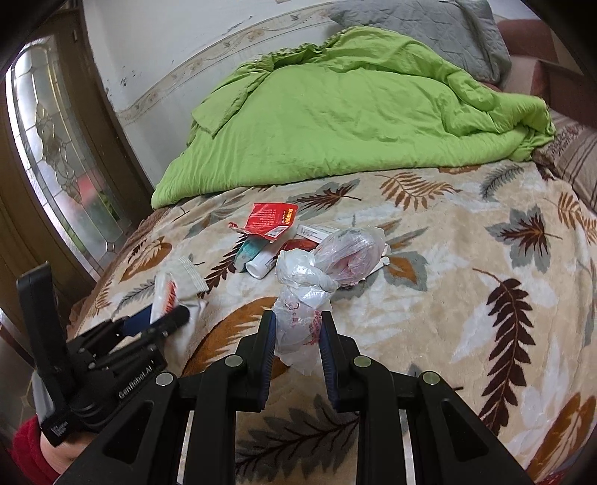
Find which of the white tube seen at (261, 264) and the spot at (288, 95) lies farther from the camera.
The spot at (288, 95) is more distant.

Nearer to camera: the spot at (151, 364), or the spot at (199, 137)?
It's the spot at (151, 364).

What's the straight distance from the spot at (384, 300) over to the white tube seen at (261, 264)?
~6.3 in

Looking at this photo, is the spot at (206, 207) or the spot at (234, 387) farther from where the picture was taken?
The spot at (206, 207), by depth.

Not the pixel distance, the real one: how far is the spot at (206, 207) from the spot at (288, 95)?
About 15.2 in, straight-line.

